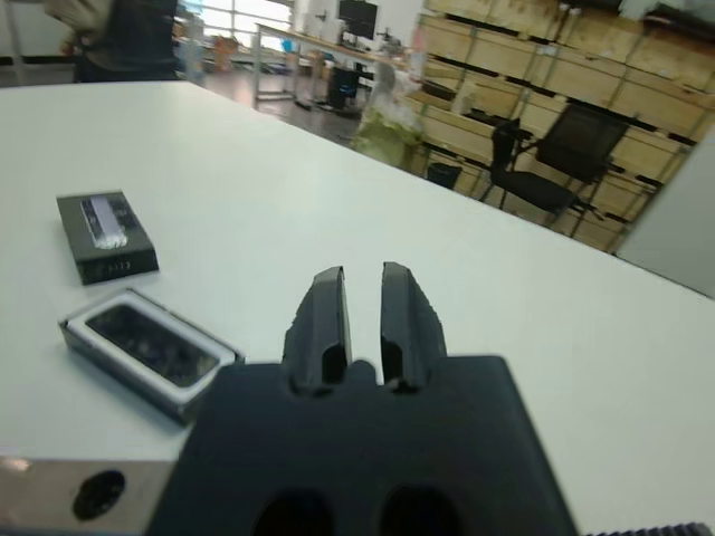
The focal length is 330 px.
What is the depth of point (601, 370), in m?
0.319
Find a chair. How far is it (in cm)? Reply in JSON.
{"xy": [559, 155], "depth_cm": 205.2}
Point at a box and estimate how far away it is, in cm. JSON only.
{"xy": [79, 329], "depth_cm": 20.0}
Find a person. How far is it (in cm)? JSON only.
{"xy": [122, 34], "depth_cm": 160.5}
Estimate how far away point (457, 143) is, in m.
2.454
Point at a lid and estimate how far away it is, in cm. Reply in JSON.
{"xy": [105, 235], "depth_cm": 26.9}
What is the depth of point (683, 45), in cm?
181.0
